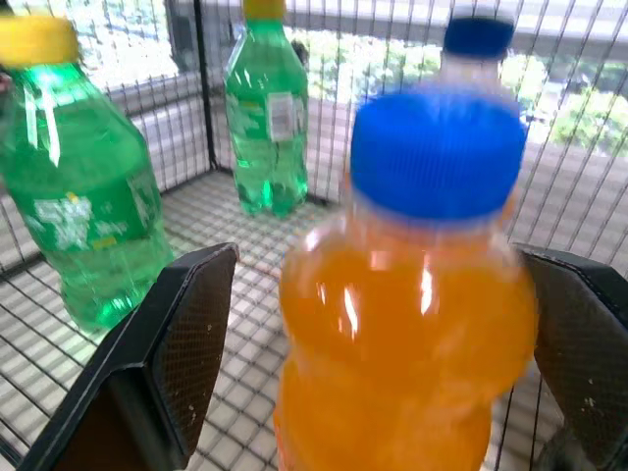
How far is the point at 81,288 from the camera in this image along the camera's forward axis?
0.651 ft

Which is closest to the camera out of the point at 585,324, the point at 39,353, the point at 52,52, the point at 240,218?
the point at 585,324

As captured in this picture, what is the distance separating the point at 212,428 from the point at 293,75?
25.2 cm

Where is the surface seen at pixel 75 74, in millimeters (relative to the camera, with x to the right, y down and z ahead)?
(-102, -70, 166)

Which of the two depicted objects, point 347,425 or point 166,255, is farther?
point 166,255

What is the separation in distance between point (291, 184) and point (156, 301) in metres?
0.302

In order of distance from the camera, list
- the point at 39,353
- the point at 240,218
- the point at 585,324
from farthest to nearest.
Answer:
the point at 240,218 → the point at 39,353 → the point at 585,324

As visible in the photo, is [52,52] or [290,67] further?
[290,67]

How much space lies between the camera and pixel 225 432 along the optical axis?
0.644 ft

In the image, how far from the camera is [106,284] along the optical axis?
0.204 metres

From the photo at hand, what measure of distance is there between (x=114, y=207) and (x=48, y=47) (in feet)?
0.231

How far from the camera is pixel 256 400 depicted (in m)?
0.211

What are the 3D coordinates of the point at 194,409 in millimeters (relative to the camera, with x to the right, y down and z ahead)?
(-21, 32, 71)

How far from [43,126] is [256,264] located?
7.06 inches

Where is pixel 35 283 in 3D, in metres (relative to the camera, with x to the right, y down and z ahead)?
(-0.198, 0.035, 0.275)

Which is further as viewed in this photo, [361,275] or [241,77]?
[241,77]

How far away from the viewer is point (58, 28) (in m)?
0.153

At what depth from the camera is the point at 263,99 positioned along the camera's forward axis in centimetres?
29.8

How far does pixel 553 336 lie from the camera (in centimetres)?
7.8

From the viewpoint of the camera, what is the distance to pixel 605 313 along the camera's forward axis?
0.065m

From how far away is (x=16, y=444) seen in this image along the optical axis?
18.9cm

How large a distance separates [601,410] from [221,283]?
76 mm
